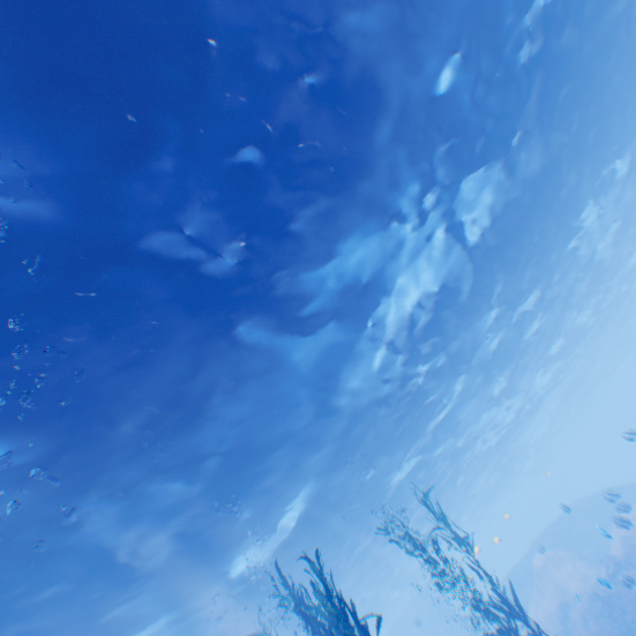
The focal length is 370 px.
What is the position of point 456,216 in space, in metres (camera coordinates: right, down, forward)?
(5.05, -3.74, 13.66)

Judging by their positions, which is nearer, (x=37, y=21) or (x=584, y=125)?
(x=37, y=21)

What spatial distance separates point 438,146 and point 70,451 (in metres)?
13.1

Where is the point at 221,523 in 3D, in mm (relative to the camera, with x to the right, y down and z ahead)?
(-3752, 7886, 14254)

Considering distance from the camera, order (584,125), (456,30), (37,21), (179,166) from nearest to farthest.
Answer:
(37,21)
(179,166)
(456,30)
(584,125)

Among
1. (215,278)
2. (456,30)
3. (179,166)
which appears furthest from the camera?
(456,30)

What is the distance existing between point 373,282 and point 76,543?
1181 centimetres

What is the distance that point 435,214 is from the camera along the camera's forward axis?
12.9 meters

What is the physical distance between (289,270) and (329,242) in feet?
4.81

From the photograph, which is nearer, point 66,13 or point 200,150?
point 66,13

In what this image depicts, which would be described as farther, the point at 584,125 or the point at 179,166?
the point at 584,125

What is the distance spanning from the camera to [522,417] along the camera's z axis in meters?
35.6

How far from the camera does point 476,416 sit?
26891 millimetres

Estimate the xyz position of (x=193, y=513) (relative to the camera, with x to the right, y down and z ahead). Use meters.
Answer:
(-4.38, 6.80, 12.91)

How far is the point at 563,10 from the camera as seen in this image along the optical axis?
11.7 m

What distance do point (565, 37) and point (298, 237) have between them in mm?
11589

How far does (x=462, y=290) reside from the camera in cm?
1665

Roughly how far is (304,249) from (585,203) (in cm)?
1822

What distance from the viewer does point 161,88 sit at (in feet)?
21.0

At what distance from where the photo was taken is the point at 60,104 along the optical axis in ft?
18.7

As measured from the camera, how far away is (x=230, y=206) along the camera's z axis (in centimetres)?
825

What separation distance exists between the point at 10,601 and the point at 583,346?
43193 mm

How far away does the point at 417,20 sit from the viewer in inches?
346
